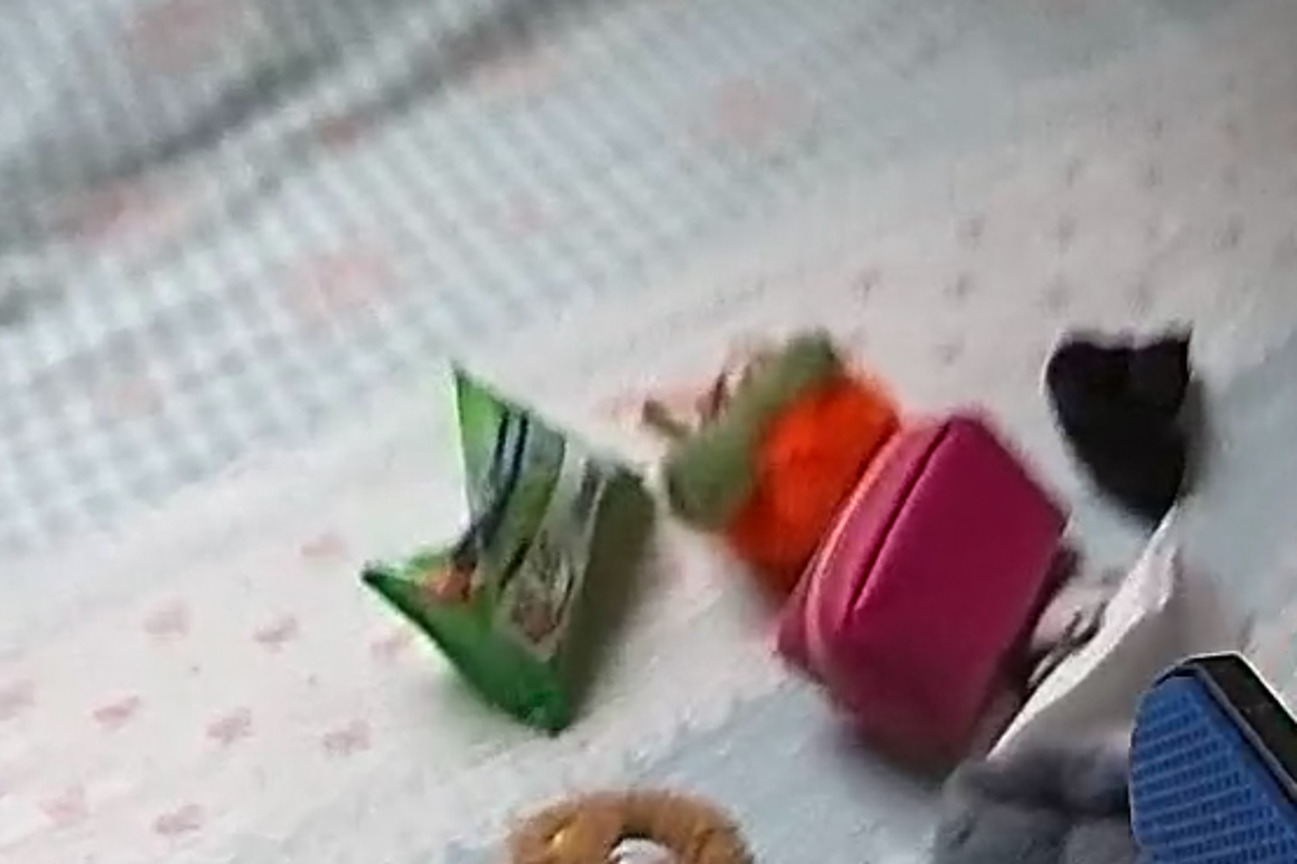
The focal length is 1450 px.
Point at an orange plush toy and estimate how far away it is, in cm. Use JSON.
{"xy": [769, 450], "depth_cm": 46.9}
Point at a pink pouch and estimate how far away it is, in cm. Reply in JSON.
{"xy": [939, 567], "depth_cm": 43.1}
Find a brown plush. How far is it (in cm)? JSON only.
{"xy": [560, 862], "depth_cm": 37.5}
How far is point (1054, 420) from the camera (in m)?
0.532
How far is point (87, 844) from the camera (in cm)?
41.8
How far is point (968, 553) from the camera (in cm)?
43.8
